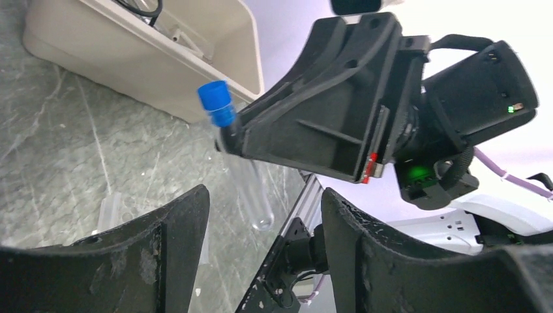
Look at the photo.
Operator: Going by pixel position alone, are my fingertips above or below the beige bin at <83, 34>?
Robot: below
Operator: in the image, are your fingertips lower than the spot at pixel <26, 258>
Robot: no
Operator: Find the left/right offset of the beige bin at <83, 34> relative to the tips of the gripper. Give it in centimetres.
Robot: 19.4 left
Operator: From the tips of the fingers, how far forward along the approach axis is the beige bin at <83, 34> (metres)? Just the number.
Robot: 0.198
